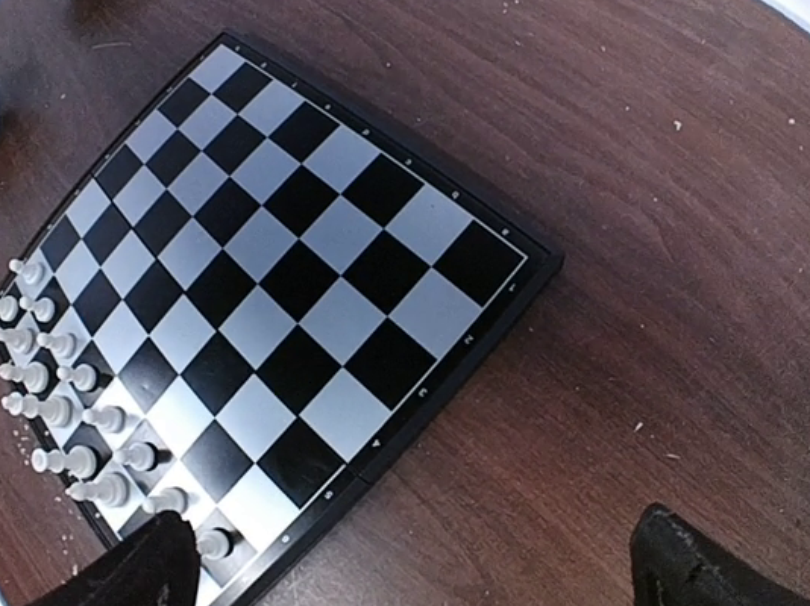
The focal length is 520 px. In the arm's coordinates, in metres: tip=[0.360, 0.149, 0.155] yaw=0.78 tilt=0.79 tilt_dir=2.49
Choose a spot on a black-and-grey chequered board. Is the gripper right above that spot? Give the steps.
Black-and-grey chequered board: pixel (279, 288)
Going straight down, the gripper lands at: (454, 494)
Error right in the picture ≈ -0.083 m
Error up in the picture ≈ 0.101 m
Picture right, in the arm's axes = (cos(yaw), sin(yaw)) = (cos(0.78), sin(0.78)) = (0.711, 0.703)
Picture up, in the arm's axes = (-sin(yaw), cos(yaw)) = (-0.703, 0.711)
Move = error right * picture right + error up * picture up = -0.083 * (0.711, 0.703) + 0.101 * (-0.703, 0.711) = (-0.130, 0.013) m
Goal = tip + move = (0.360, 0.149) + (-0.130, 0.013) = (0.230, 0.162) m
Length of the move = sqrt((-0.130)^2 + 0.013^2) = 0.131 m
Lined up (within 0.02 m)? 0.131 >= 0.02, so no
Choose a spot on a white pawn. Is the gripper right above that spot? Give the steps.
White pawn: pixel (3, 305)
Going straight down, the gripper lands at: (454, 494)
Error right in the picture ≈ -0.295 m
Error up in the picture ≈ 0.099 m
Picture right, in the arm's axes = (cos(yaw), sin(yaw)) = (cos(0.78), sin(0.78)) = (0.711, 0.703)
Picture up, in the arm's axes = (-sin(yaw), cos(yaw)) = (-0.703, 0.711)
Move = error right * picture right + error up * picture up = -0.295 * (0.711, 0.703) + 0.099 * (-0.703, 0.711) = (-0.279, -0.137) m
Goal = tip + move = (0.360, 0.149) + (-0.279, -0.137) = (0.081, 0.012) m
Length of the move = sqrt((-0.279)^2 + (-0.137)^2) = 0.311 m
Lined up (within 0.02 m)? 0.311 >= 0.02, so no
